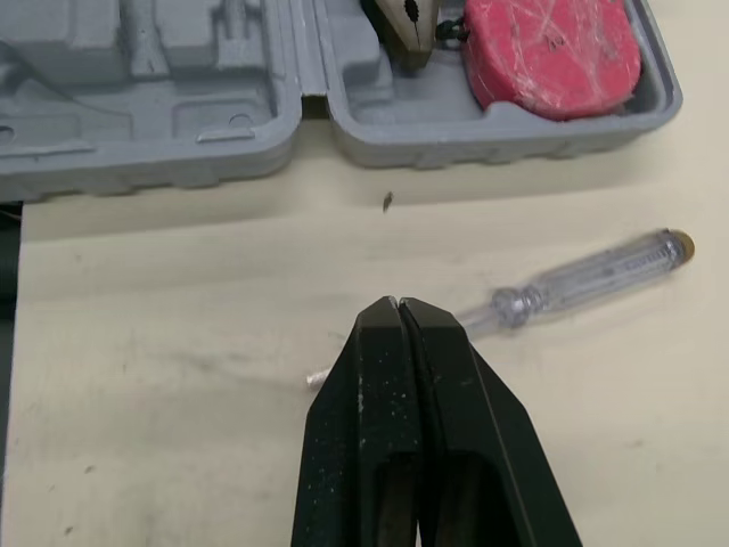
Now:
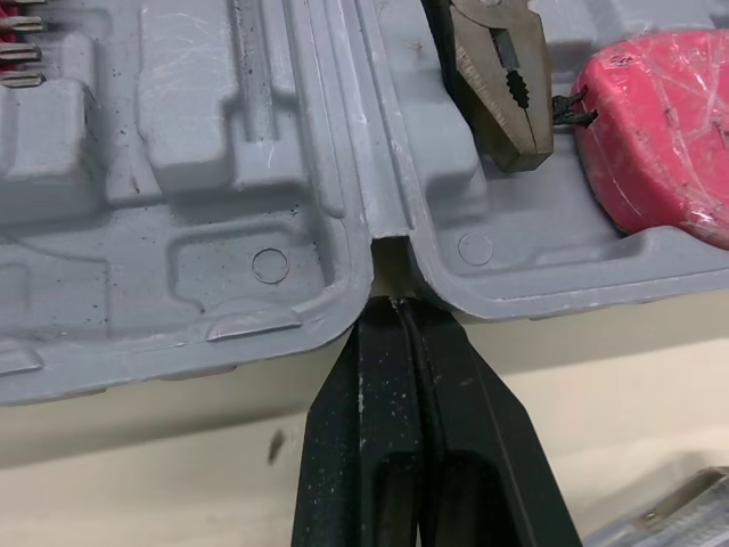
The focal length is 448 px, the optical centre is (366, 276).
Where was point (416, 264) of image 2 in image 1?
[331, 114]
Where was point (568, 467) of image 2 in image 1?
[440, 266]
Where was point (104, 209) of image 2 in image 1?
[130, 80]
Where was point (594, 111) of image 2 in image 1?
[468, 29]
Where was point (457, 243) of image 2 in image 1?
[370, 116]
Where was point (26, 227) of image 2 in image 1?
[79, 88]
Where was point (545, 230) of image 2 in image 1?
[433, 112]
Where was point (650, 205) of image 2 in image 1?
[496, 87]
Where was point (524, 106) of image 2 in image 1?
[414, 20]
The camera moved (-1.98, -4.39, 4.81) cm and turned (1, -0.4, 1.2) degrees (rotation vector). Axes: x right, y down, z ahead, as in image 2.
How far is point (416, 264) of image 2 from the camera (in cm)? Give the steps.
In image 1: (331, 114)
Lens distortion: small
Corrected for the turn = (331, 114) rotated by (-1, 0.4, -1.2) degrees = (331, 124)
Shift in y = 124 - 264 = -140 px
Pixels from centre = 124 - 276 = -152 px
Depth = (focal length * move down - pixels from centre * move ahead) / shift = (448 * (-4.39) - (-152) * 4.81) / (-140) = (-1966.72 - (-731.12)) / (-140) = -1235.6 / (-140) = 8.8 cm
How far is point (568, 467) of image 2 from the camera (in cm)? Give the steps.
In image 1: (440, 266)
Lens distortion: small
Corrected for the turn = (440, 266) rotated by (-1, 0.4, -1.2) degrees = (443, 272)
Shift in y = 272 - 467 = -195 px
Pixels from centre = 272 - 276 = -4 px
Depth = (focal length * move down - pixels from centre * move ahead) / shift = (448 * (-4.39) - (-4) * 4.81) / (-195) = (-1966.72 - (-19.24)) / (-195) = -1947.48 / (-195) = 10.0 cm
